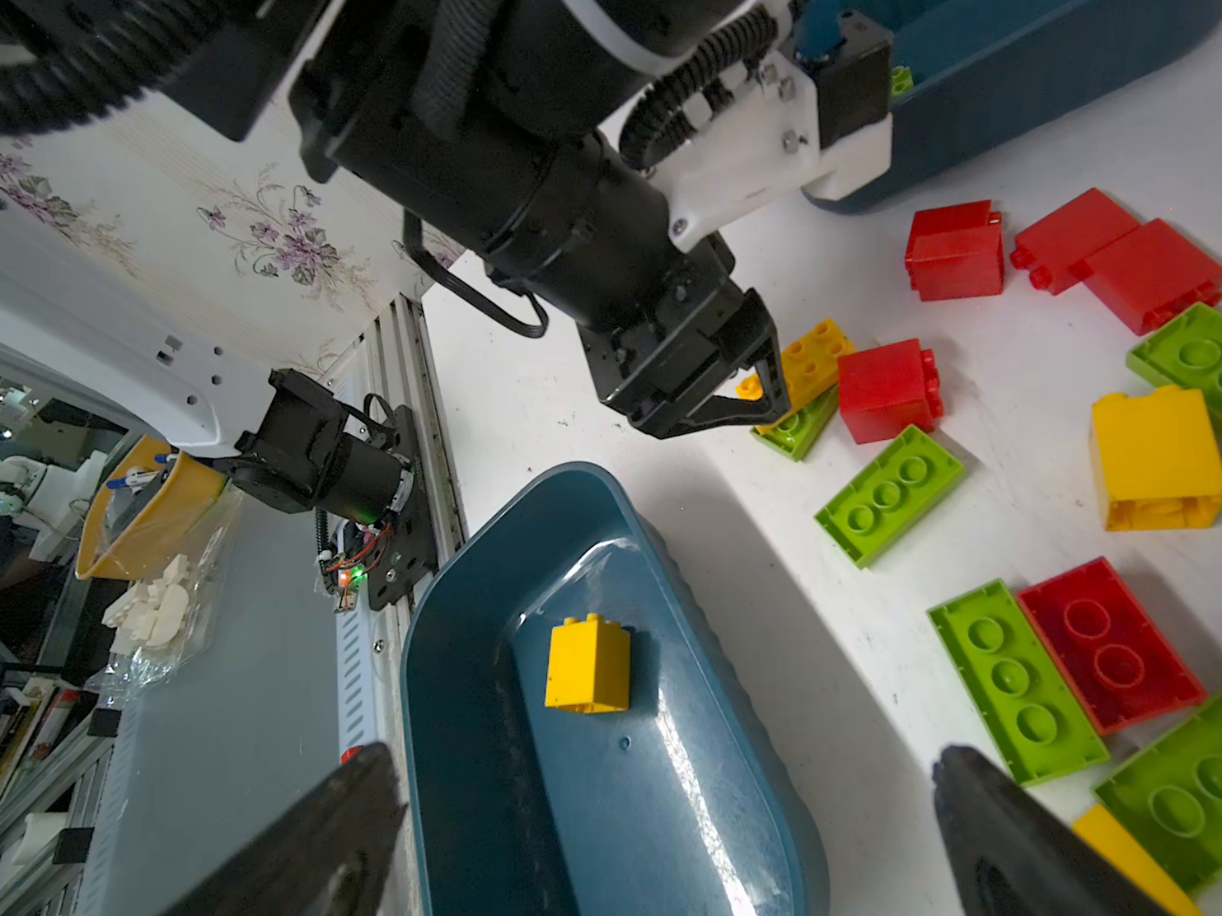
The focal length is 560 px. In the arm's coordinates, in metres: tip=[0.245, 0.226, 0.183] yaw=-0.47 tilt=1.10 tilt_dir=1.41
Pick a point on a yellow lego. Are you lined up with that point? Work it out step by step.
Yellow lego: at (1153, 438)
Where the gripper would land if lowered vertically: (881, 792)
Error right in the picture ≈ 0.123 m
Error up in the picture ≈ 0.100 m
Picture right, in the arm's axes = (cos(yaw), sin(yaw)) = (cos(-0.47), sin(-0.47)) = (0.892, -0.453)
Picture up, in the arm's axes = (-sin(yaw), cos(yaw)) = (0.453, 0.892)
Move = error right × picture right + error up × picture up = 0.123 × (0.892, -0.453) + 0.100 × (0.453, 0.892) = (0.155, 0.033) m
Target = tip + move = (0.245, 0.226) + (0.155, 0.033) = (0.400, 0.259) m
Distance to move = √(0.155² + 0.033²) = 0.158 m
Lined up (within 0.02 m)? 0.158 ≥ 0.02, so no
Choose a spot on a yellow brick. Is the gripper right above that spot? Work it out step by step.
Yellow brick: at (812, 356)
Where the gripper would land if lowered vertically: (881, 792)
Error right in the picture ≈ 0.010 m, after correcting for the viewing angle (in raw pixels, the point is left of the landing spot)
Error up in the picture ≈ 0.193 m
Picture right, in the arm's axes = (cos(yaw), sin(yaw)) = (cos(-0.47), sin(-0.47)) = (0.892, -0.453)
Picture up, in the arm's axes = (-sin(yaw), cos(yaw)) = (0.453, 0.892)
Move = error right × picture right + error up × picture up = 0.010 × (0.892, -0.453) + 0.193 × (0.453, 0.892) = (0.096, 0.168) m
Target = tip + move = (0.245, 0.226) + (0.096, 0.168) = (0.341, 0.394) m
Distance to move = √(0.096² + 0.168²) = 0.193 m
Lined up (within 0.02 m)? 0.193 ≥ 0.02, so no
